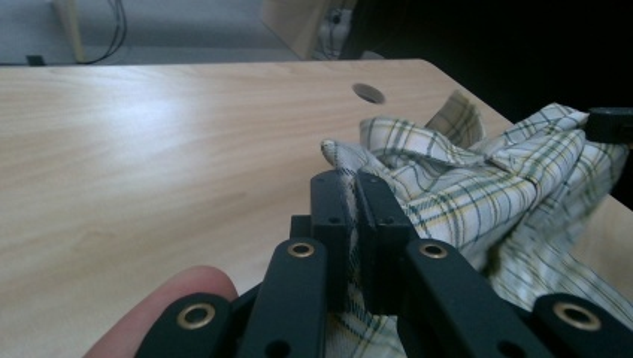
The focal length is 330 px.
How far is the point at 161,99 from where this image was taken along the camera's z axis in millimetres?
301

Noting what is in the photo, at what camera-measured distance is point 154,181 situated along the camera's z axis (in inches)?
9.22

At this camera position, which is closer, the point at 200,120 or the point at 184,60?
the point at 200,120

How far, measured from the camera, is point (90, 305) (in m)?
0.17

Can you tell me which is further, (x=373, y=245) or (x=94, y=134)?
(x=94, y=134)

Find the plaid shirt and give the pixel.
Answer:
(450, 185)

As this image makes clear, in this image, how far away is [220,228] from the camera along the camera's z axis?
224mm

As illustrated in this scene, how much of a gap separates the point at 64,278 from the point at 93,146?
105mm

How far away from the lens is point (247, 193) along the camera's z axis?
25.4cm

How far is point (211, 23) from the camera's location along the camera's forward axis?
1.83m

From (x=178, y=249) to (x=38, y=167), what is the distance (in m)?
0.11

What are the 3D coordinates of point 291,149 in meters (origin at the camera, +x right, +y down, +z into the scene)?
(-0.024, -0.028, 0.310)

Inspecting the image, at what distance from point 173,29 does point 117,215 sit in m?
1.74

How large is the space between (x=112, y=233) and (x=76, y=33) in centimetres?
144.6

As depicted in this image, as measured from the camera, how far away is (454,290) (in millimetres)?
61

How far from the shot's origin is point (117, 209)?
0.688ft

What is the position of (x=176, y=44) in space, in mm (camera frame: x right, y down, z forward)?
(-670, -650, 1546)

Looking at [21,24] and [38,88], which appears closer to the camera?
[38,88]
